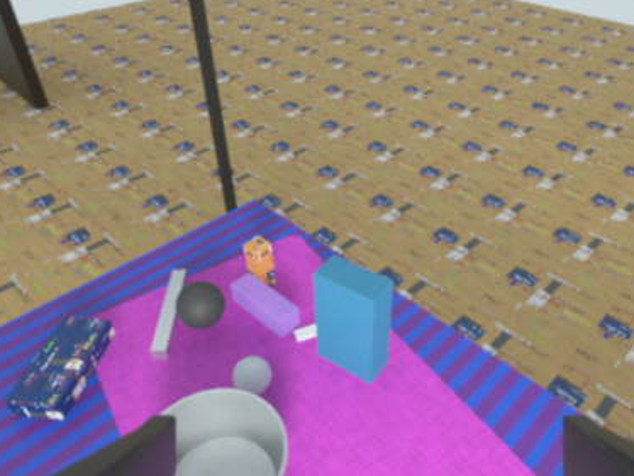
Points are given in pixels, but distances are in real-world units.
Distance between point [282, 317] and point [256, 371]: 8.3 cm
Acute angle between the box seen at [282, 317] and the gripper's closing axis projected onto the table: 42°
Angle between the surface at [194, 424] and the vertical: 14°
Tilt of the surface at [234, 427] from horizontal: 71°
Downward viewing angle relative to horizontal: 39°
